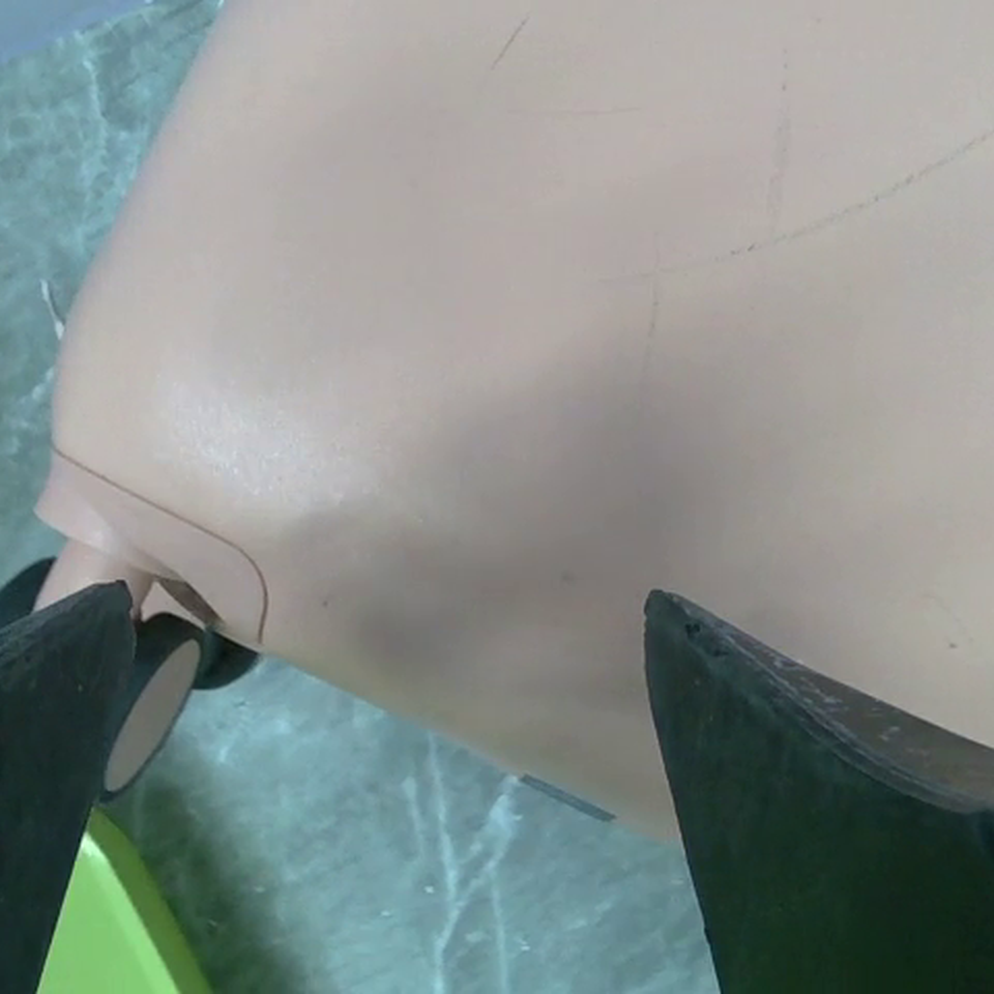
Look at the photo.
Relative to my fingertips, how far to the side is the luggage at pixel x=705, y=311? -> Looks like 0.068 metres right.
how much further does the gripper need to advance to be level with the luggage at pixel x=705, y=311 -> About 0.077 metres, forward only.
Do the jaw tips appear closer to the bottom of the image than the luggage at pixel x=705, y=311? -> Yes.
